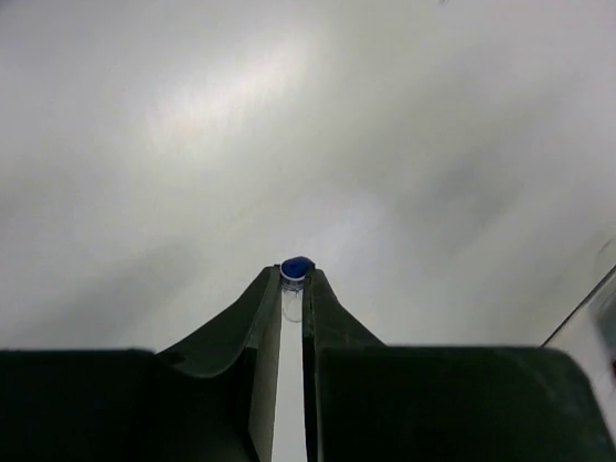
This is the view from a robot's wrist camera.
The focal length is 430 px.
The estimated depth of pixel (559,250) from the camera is 47.2 centimeters.
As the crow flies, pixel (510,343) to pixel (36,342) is 42.3 centimeters.
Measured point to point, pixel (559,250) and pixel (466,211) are 14.4 centimeters apart.
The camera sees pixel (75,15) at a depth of 26.7 centimeters.
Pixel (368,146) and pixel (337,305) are 27.4 centimeters apart.
